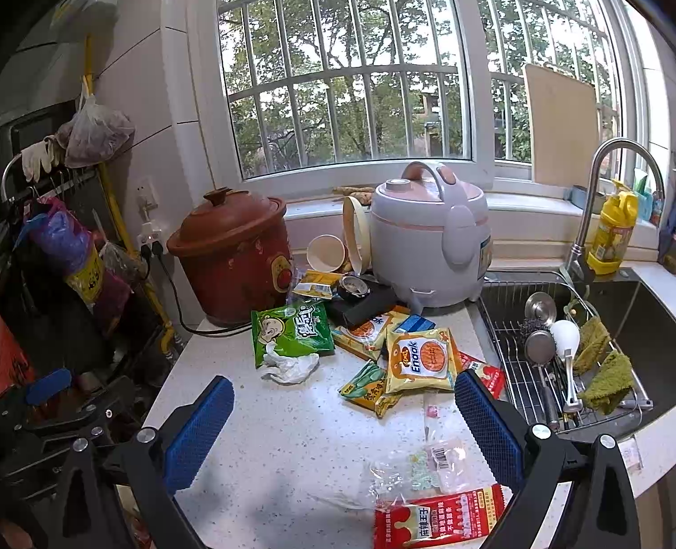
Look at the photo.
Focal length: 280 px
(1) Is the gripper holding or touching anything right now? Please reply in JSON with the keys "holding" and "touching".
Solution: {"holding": null, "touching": null}
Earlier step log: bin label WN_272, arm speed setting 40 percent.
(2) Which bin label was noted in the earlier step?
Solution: WN_272
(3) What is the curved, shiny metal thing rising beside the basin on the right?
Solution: A kitchen faucet
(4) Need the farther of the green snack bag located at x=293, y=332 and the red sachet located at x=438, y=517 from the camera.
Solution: The green snack bag.
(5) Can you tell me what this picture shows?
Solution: A two-jawed gripper reaches over a white kitchen counter scattered with snack packets, with cooking pots by a barred window and a sink on the right.
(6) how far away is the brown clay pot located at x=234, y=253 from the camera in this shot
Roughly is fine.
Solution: 0.41 m.
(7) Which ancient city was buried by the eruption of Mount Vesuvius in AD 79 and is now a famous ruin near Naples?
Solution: Pompeii was buried by the eruption of Mount Vesuvius.
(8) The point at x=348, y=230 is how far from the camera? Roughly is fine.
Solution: 0.57 m.
